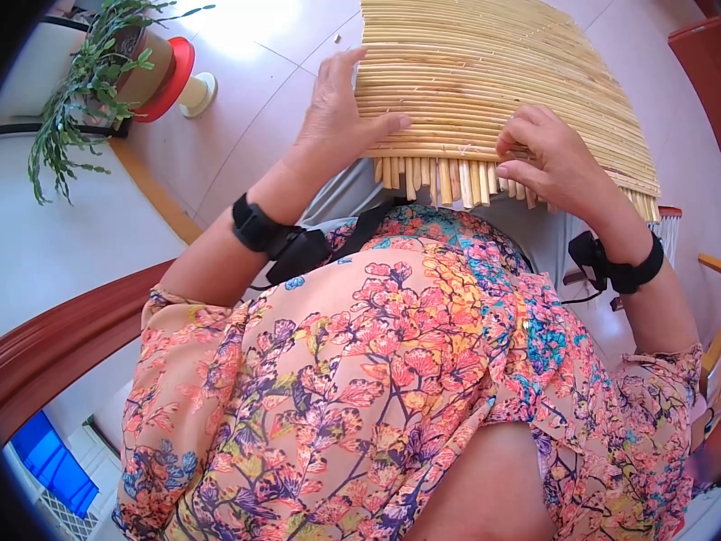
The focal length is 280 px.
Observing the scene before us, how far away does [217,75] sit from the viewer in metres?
0.924

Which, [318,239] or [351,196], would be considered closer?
[318,239]

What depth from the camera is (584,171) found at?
151 millimetres

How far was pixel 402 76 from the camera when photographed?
24.9 cm

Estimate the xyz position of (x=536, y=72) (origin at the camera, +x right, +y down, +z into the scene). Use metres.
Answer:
(0.215, -0.252, 0.229)

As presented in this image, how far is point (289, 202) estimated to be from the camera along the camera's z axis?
0.735 ft

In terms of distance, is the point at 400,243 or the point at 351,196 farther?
the point at 351,196

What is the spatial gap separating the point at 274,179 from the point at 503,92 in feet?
0.873

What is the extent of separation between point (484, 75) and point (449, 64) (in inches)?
1.73

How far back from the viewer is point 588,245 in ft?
0.694

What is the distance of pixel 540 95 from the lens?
230mm

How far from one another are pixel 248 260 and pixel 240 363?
11.7cm

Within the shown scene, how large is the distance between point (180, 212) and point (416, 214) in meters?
0.905

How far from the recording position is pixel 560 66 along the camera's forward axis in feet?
0.744

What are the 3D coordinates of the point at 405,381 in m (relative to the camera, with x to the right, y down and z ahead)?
(0.022, 0.056, 0.131)

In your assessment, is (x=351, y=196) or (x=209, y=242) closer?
(x=209, y=242)

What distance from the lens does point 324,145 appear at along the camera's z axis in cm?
20.8

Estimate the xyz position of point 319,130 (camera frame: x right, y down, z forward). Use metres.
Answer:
(-0.036, -0.115, 0.207)

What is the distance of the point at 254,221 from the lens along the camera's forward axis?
0.227 meters

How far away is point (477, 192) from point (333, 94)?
16.6 centimetres

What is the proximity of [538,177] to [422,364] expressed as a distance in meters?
0.181
